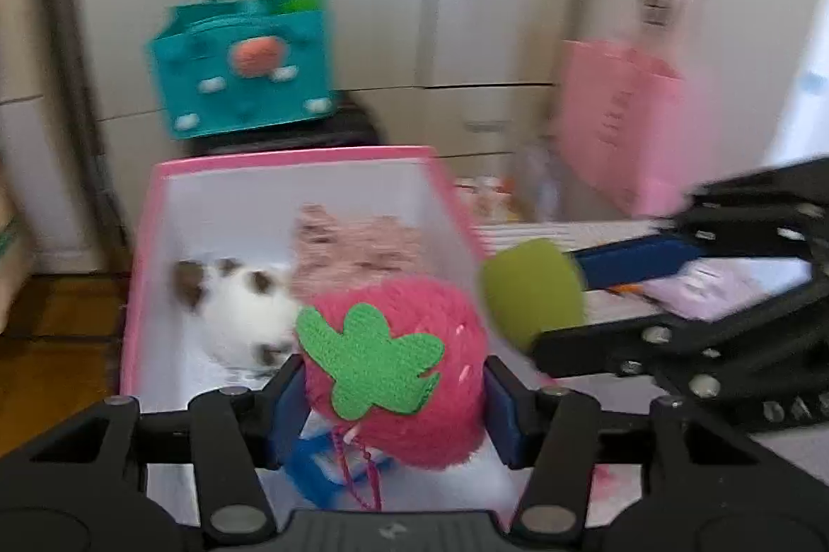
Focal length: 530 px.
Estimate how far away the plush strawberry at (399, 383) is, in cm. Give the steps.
Real size ≈ 5.3 cm
Endpoints: (383, 282), (413, 466)
Size in pixels = √((413 - 383)² + (466 - 282)²) = 186 px
Depth = focal length · real size / size in pixels = 530 · 5.3 / 186 = 15.1 cm
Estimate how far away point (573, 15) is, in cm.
110.8
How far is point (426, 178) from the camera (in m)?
0.399
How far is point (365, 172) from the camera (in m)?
0.401
